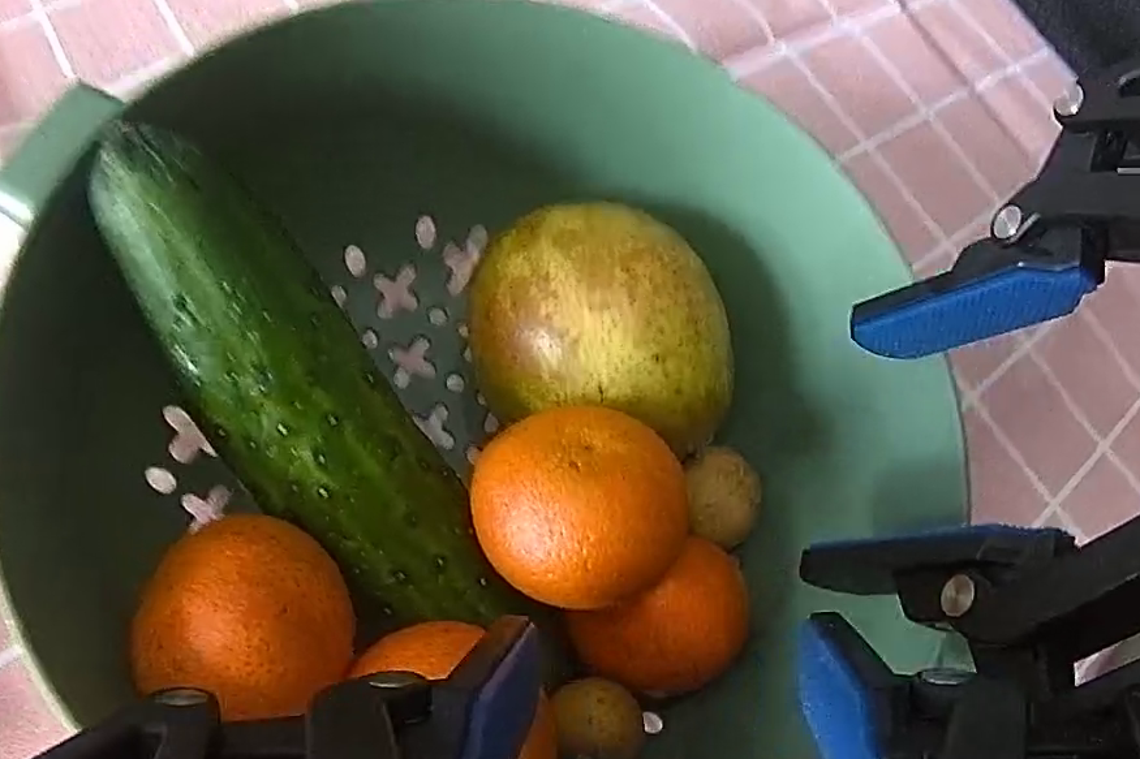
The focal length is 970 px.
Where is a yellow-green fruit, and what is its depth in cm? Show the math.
Location: (596, 303)
Endpoints: (469, 293), (729, 346)
Apparent span = √((729 - 469)² + (346 - 293)²) = 265 px
Real span ≈ 6.0 cm
Distance from the camera = focal length · real span / apparent span = 970 · 6.0 / 265 = 22.0 cm
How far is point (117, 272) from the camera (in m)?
0.17
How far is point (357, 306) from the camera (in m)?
0.25
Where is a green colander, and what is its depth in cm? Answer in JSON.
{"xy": [400, 126], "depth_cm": 22.4}
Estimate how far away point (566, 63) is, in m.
0.22
